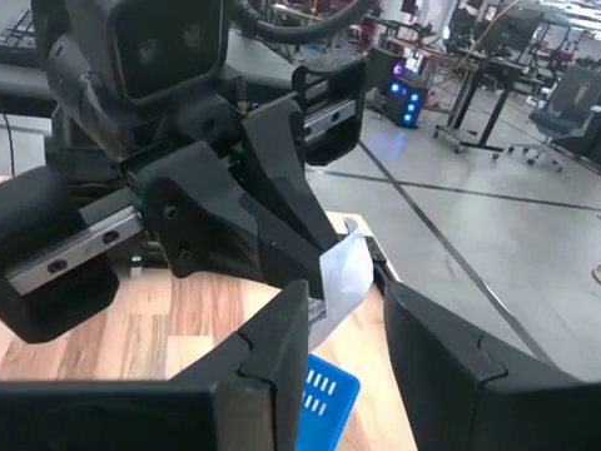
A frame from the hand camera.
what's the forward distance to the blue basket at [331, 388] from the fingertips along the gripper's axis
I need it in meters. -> The blue basket at [331, 388]: 0.184 m.
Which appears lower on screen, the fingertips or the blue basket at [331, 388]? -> The blue basket at [331, 388] is lower in the 2D image.
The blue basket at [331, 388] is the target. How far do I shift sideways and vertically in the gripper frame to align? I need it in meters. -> Shift 0.008 m to the right and 0.200 m down.
